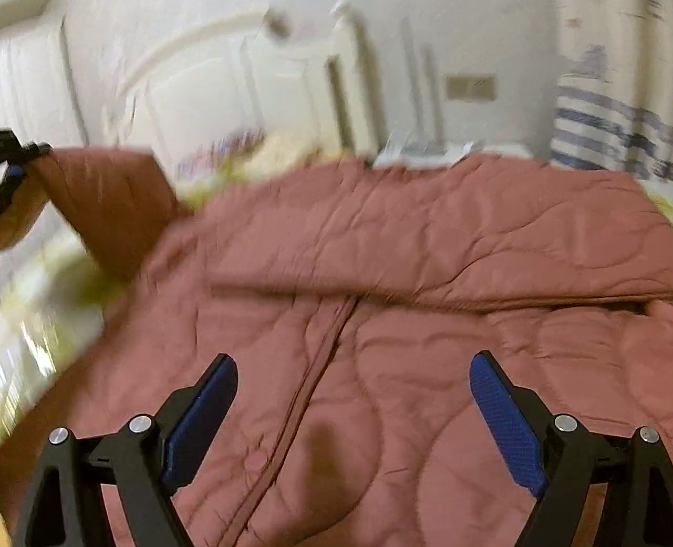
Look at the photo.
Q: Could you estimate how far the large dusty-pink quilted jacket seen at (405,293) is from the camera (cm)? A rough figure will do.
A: about 18cm
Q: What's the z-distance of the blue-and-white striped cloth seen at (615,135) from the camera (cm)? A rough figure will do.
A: about 48cm
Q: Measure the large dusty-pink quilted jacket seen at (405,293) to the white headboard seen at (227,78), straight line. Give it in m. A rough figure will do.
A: about 1.28m
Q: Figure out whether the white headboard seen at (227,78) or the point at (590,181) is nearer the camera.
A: the point at (590,181)
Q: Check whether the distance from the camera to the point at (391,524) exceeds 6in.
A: no
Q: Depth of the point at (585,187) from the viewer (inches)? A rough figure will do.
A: about 8in
